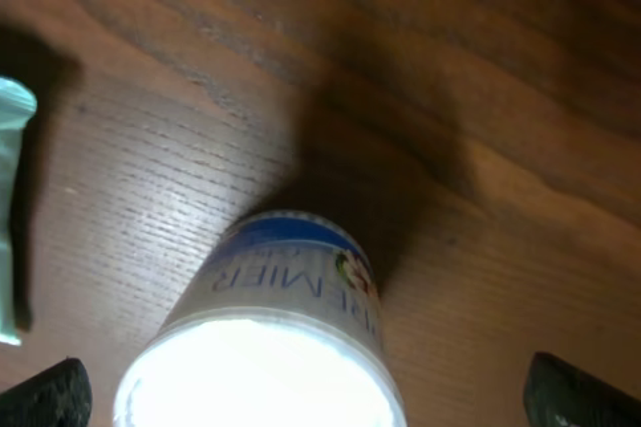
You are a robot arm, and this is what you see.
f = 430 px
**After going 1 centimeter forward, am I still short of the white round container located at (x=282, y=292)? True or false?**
true

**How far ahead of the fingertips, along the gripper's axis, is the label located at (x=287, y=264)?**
Roughly 4.2 centimeters ahead of the tips.

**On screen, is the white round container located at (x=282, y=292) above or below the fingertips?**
The white round container located at (x=282, y=292) appears above the fingertips in the picture.

